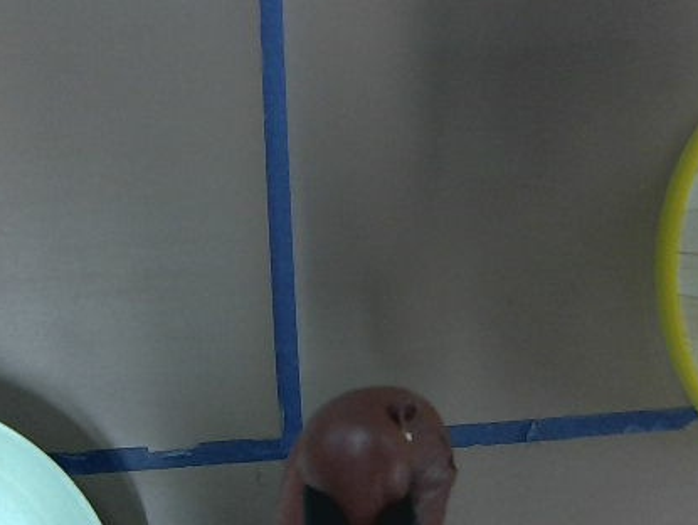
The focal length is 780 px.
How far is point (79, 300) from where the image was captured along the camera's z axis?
0.32m

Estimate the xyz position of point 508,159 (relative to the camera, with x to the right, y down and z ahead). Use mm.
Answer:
(70, -45, 348)

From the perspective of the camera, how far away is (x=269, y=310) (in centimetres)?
33.6

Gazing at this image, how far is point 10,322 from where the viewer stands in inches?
12.59

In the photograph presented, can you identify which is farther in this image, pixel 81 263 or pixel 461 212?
pixel 461 212

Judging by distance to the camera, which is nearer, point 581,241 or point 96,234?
point 96,234

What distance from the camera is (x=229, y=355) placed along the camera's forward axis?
1.095 ft

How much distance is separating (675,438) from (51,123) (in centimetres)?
30.8

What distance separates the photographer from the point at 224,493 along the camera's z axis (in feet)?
1.10

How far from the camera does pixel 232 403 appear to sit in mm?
335

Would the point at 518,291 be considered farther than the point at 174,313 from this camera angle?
Yes

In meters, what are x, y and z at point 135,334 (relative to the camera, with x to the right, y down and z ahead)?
(-0.091, 0.031, 0.327)

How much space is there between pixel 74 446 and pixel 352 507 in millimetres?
219

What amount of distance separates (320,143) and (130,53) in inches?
3.49

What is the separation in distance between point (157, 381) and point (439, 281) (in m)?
0.13

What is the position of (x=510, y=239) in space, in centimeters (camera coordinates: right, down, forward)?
(7.1, -1.0, 34.9)

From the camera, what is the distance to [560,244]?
13.89 inches

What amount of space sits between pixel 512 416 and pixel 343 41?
0.591 ft

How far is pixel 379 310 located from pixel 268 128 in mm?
92

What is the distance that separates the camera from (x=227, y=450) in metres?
0.34

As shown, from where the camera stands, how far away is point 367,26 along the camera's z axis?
0.34 metres
